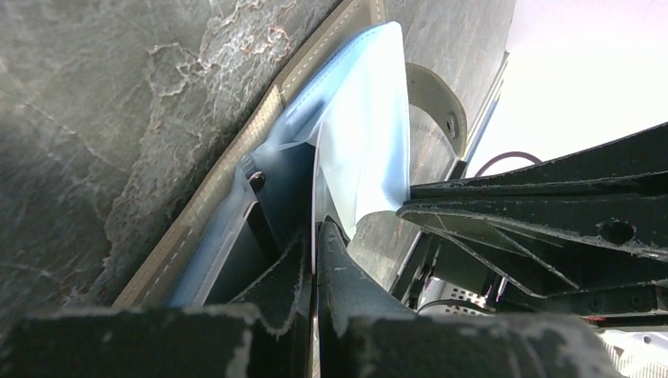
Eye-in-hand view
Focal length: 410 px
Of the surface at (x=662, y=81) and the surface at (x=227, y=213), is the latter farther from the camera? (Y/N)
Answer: N
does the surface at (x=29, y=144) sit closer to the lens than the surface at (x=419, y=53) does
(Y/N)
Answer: Y
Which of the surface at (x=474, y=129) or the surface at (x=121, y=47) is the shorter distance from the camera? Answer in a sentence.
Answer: The surface at (x=121, y=47) is the nearer one.
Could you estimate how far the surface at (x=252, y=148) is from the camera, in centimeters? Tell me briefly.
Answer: About 10.8 centimeters from the camera.
